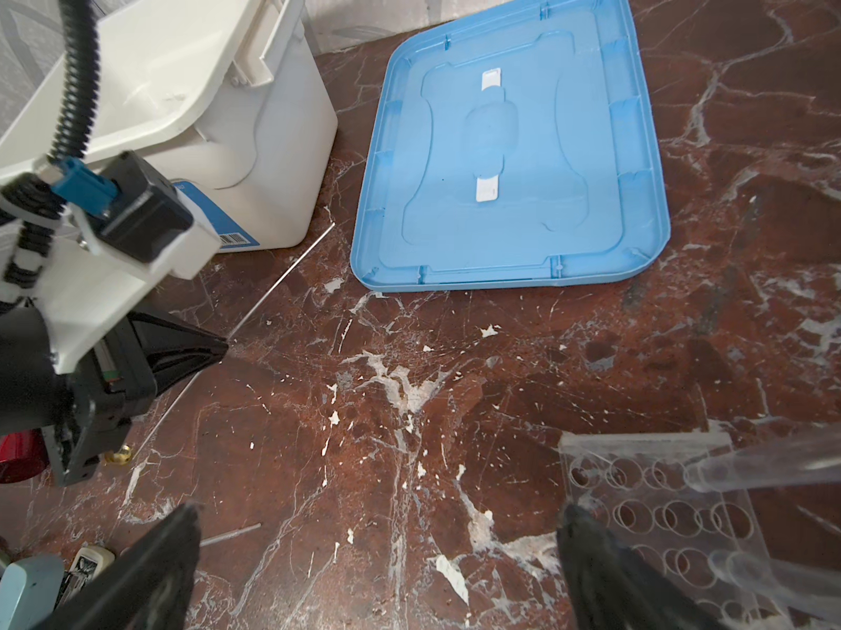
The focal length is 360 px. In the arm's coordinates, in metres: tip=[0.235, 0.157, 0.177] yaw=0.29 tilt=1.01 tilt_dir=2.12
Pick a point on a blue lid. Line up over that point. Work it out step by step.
Blue lid: at (514, 180)
Spot straight below the gripper: (469, 518)
Error right in the image ~ 0.076 m
Error up in the image ~ 0.250 m
Image right, in the arm's axes = (cos(yaw), sin(yaw)) = (cos(0.29), sin(0.29)) = (0.958, 0.286)
Image up, in the arm's axes = (-sin(yaw), cos(yaw)) = (-0.286, 0.958)
Move = error right * image right + error up * image up = 0.076 * (0.958, 0.286) + 0.250 * (-0.286, 0.958) = (0.001, 0.261) m
Target = tip + move = (0.235, 0.157) + (0.001, 0.261) = (0.236, 0.418) m
Length of the move = sqrt(0.001**2 + 0.261**2) = 0.261 m
Already lined up (within 0.02 m)? 0.261 >= 0.02, so no
